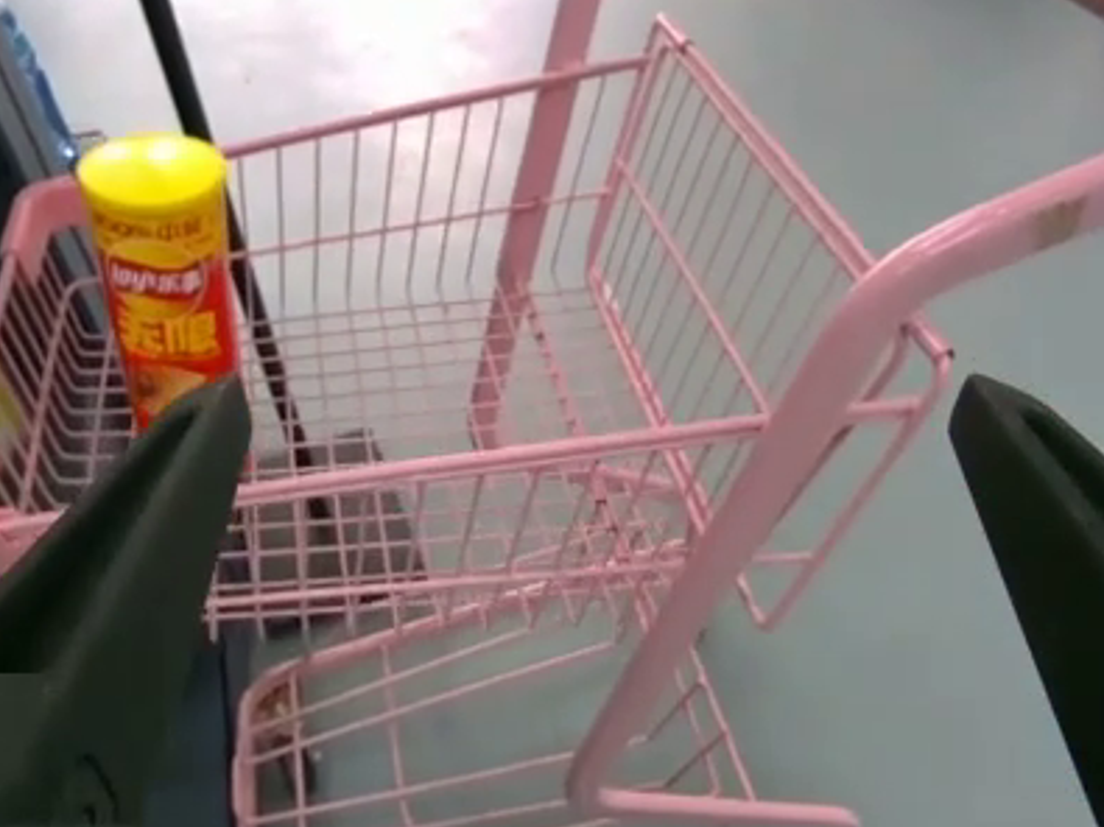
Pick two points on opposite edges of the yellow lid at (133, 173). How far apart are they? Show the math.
Physical size ≈ 6.7 cm
Edge pixels: (76, 173), (224, 173)
Size in the image = 224 - 76 = 148 px
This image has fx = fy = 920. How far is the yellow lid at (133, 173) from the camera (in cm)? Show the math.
Depth = focal length · physical size / size in the image = 920 · 6.7 / 148 = 41.6 cm
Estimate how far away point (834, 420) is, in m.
0.383
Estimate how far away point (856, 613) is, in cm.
117.2
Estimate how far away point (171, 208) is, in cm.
43.5
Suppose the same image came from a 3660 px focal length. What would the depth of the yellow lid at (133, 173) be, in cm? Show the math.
Depth = focal length · physical size / size in the image = 3660 · 6.7 / 148 = 165.7 cm
